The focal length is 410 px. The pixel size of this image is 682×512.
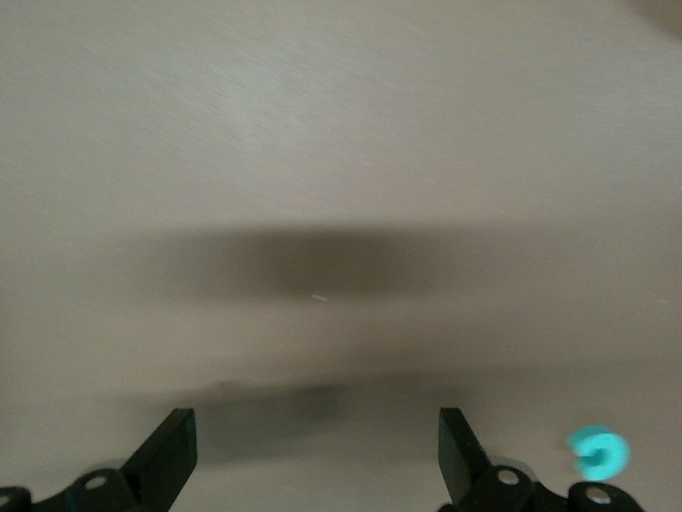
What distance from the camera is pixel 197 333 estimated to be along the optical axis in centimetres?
17.2

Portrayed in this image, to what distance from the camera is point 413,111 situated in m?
0.163

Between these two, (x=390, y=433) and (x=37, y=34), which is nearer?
(x=37, y=34)

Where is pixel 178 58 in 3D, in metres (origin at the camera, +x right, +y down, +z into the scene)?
(-0.062, -0.075, 0.153)

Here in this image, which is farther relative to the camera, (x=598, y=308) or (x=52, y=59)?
(x=598, y=308)

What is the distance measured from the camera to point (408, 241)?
0.172 meters

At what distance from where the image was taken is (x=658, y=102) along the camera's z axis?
17.0cm

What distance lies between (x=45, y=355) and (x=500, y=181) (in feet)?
0.661

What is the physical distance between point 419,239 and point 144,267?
0.369 ft

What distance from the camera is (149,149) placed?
15.8 cm

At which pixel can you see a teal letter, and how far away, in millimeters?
(597, 453), 195 millimeters

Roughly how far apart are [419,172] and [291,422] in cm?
12.2

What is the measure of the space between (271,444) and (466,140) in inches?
6.11

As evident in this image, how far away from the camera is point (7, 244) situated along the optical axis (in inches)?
6.30

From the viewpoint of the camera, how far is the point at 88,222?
0.528 ft

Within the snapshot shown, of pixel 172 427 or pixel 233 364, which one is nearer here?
pixel 172 427

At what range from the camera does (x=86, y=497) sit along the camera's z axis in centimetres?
9.7

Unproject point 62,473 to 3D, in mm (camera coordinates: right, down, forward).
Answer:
(-123, 93, 179)
